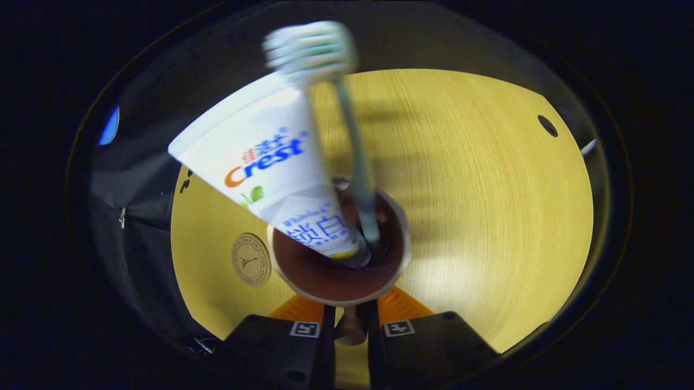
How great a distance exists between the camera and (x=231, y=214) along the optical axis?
254 millimetres

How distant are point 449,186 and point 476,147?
0.076 meters

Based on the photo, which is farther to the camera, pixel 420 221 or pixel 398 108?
pixel 398 108

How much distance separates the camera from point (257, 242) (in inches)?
8.80

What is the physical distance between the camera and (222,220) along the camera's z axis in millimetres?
260

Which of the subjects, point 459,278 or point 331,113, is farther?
point 331,113

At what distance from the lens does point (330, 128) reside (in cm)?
23.0

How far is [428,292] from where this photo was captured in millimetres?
151

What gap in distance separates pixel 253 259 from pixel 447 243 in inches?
10.22

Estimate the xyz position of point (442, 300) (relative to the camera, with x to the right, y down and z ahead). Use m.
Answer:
(0.107, 0.129, 0.143)

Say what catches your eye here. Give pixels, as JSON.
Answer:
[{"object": "toothbrush", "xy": [363, 177]}, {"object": "cup", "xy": [338, 274]}, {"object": "toothpaste", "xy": [271, 162]}]

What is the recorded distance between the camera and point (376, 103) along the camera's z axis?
0.715 feet

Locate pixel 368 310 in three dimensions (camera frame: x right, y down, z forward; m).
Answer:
(0.012, 0.072, 0.080)

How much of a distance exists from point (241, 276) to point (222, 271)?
64 millimetres

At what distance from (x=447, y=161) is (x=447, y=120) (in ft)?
0.236

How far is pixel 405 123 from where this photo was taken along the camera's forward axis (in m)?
0.199

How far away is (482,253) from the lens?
14.1 cm

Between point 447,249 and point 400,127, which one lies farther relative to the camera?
point 400,127
